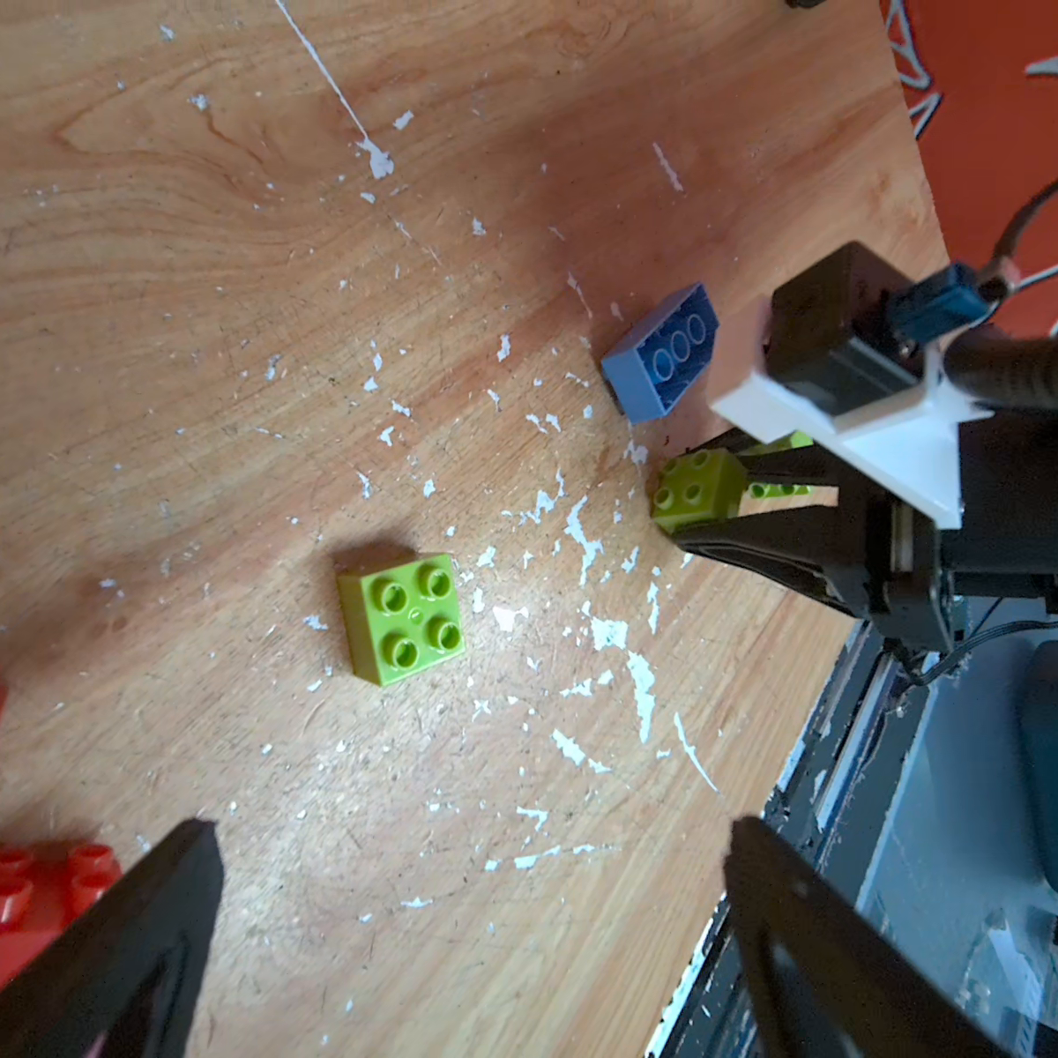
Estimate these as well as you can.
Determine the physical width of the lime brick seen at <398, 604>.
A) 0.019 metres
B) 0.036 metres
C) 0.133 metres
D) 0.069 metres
B) 0.036 metres
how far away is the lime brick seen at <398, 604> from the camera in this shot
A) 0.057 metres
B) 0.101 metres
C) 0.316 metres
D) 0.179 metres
D) 0.179 metres
